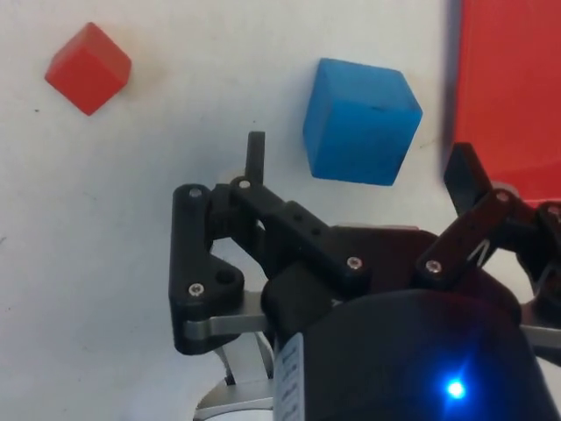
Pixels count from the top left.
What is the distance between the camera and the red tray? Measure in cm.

32.2

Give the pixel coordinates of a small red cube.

(88, 68)

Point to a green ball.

No green ball visible

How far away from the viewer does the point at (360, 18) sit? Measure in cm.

29.1

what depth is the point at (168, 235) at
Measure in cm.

37.9

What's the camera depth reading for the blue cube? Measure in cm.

27.1

